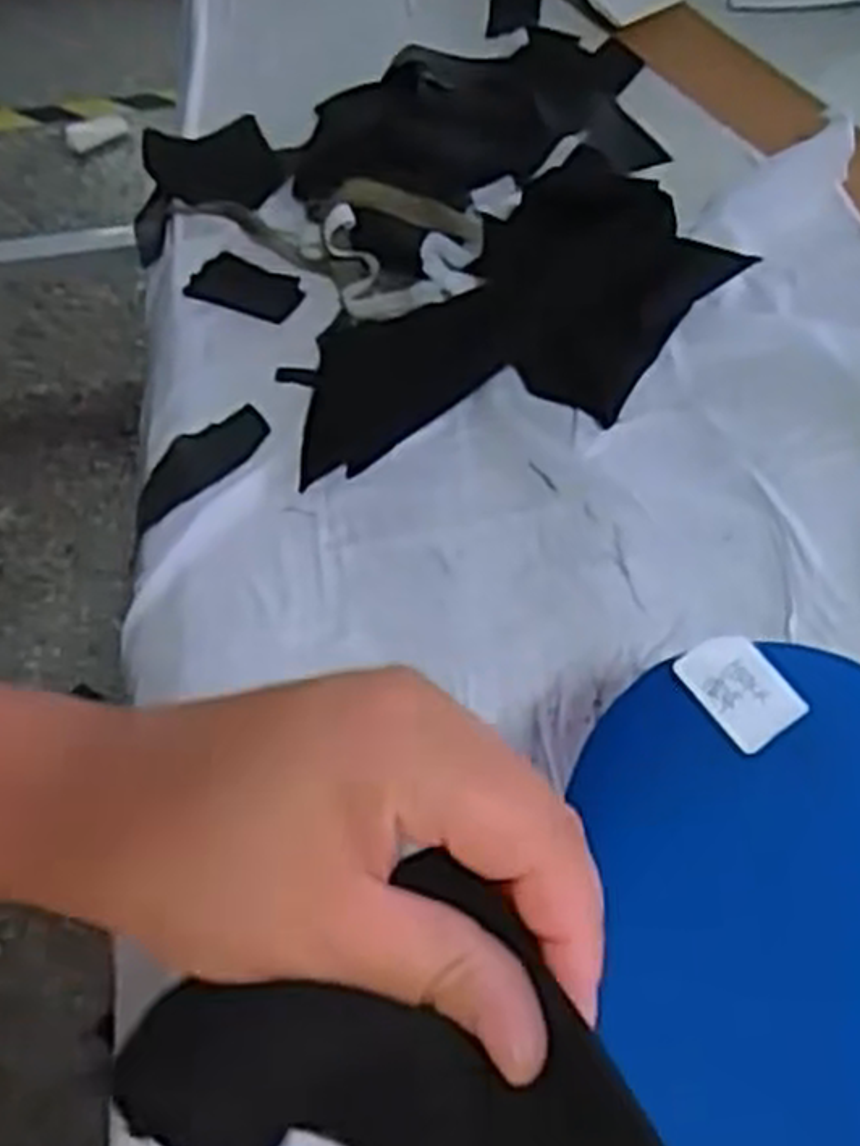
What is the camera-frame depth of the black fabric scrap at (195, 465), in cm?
58.3
